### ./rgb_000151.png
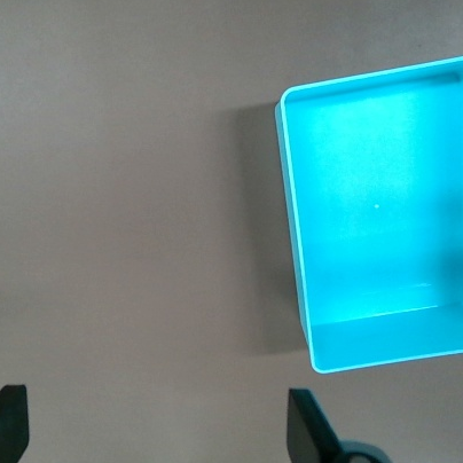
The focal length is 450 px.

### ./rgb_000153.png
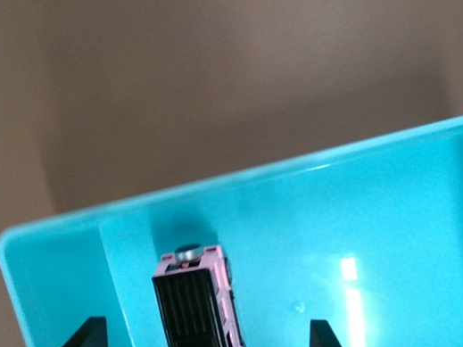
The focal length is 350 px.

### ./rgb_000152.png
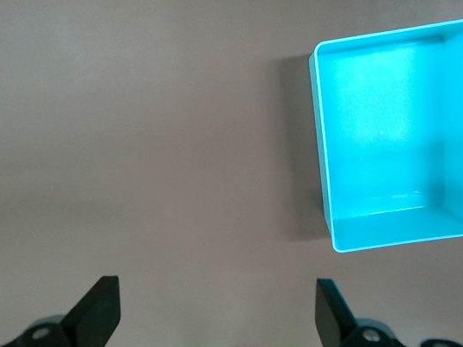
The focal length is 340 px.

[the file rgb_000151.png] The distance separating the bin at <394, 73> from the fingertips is forty-one centimetres.
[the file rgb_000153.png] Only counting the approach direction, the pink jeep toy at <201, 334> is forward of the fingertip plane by seven centimetres.
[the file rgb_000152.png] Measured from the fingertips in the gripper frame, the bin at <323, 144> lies fourteen centimetres right, five centimetres up and thirty-four centimetres forward.
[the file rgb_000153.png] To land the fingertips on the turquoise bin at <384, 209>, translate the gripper thirteen centimetres right, four centimetres up and eleven centimetres forward.
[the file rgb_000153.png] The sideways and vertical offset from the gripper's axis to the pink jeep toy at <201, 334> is one centimetre left and four centimetres down.
